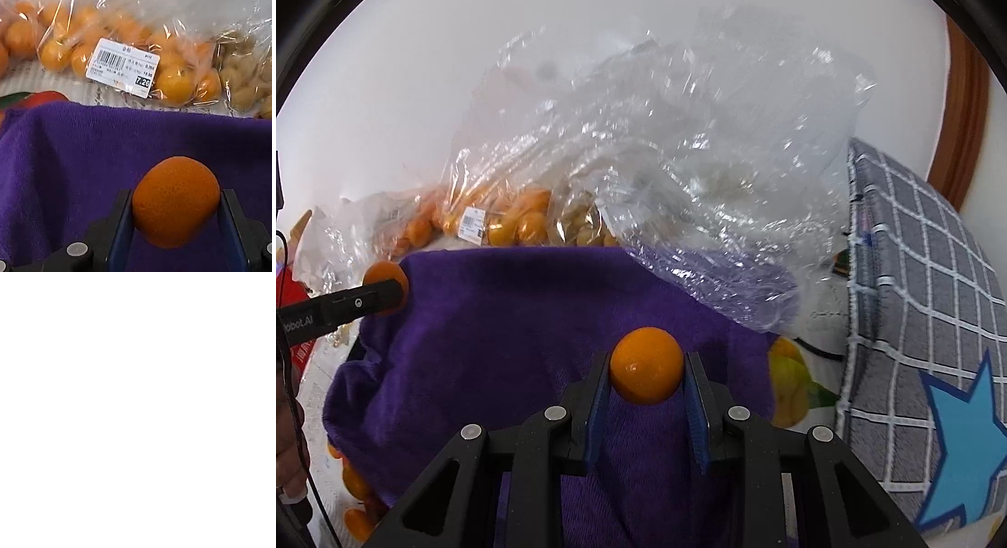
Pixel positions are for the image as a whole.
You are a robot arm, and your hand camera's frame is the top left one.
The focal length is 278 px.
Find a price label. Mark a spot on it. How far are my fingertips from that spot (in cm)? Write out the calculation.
Where the fingertips would meet: at (175, 198), depth ≈ 13.1 cm
Price label: at (127, 57), depth ≈ 22.9 cm
Forward = object depth - fingertip depth = 22.9 - 13.1 = 9.8 cm
Right of the fingertips ≈ -4.2 cm
Down from the fingertips ≈ -9.3 cm
Total distance = √(forward² + right² + down²) = √(9.8² + (-4.2)² + (-9.3)²) = 14.1 cm
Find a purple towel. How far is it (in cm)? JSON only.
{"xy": [100, 165], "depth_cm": 18.2}
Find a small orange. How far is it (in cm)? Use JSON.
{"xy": [176, 208], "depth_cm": 10.7}
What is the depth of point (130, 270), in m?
0.15
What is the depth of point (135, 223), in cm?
11.1
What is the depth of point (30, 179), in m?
0.14
